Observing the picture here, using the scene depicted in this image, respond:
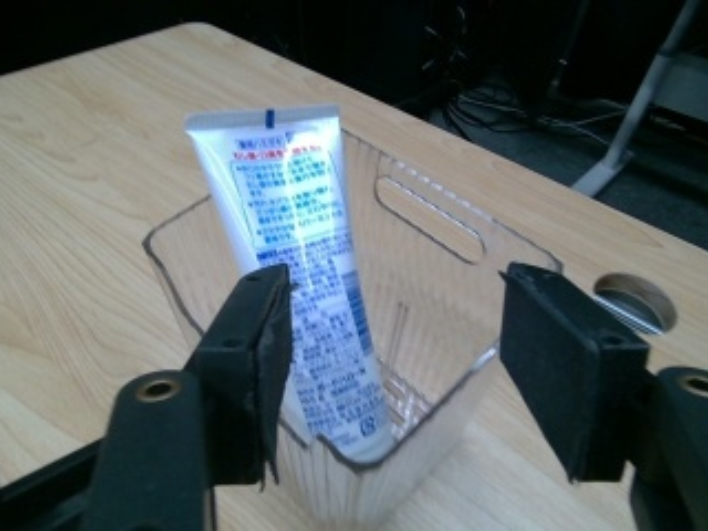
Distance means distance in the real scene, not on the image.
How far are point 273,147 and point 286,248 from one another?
3.2cm

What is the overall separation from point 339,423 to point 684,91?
1632mm

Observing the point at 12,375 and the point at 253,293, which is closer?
the point at 253,293

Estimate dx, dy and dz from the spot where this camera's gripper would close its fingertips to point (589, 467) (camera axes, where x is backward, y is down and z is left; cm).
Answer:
(3.8, 2.5, -2.7)

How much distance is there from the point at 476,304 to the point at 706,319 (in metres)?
0.200

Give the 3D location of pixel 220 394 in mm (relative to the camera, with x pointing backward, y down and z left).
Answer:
(-71, 19, 20)

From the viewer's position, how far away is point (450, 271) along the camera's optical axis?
19.2cm

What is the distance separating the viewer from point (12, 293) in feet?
0.905

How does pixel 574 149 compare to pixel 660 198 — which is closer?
pixel 660 198

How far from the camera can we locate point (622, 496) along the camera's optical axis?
21.6 centimetres

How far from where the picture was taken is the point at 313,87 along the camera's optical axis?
0.471 meters

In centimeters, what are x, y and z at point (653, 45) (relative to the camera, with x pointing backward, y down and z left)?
(-173.5, -80.6, -109.7)

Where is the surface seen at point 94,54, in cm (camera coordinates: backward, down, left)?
(-49.1, -21.7, 26.6)

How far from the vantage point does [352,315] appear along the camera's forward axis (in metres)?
0.175

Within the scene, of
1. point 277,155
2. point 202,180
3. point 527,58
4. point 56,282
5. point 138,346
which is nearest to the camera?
point 277,155

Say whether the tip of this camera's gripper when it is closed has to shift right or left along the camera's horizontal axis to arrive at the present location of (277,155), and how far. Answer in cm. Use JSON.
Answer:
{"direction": "left", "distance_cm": 3.3}

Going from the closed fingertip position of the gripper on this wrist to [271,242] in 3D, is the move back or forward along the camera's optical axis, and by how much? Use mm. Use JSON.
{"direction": "forward", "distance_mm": 40}

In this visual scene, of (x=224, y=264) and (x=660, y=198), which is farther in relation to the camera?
(x=660, y=198)

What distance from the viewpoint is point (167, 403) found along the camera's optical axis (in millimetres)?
62

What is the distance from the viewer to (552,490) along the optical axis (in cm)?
21.7

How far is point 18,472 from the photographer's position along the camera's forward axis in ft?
0.684

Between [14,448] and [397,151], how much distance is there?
319 millimetres

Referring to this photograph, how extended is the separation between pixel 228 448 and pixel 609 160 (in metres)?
1.784

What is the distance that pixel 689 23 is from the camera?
130.1 cm

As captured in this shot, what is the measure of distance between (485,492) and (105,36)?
2.622 feet

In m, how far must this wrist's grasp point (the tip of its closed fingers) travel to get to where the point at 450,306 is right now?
0.094

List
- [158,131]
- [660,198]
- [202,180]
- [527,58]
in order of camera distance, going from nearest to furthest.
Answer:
[202,180] → [158,131] → [660,198] → [527,58]
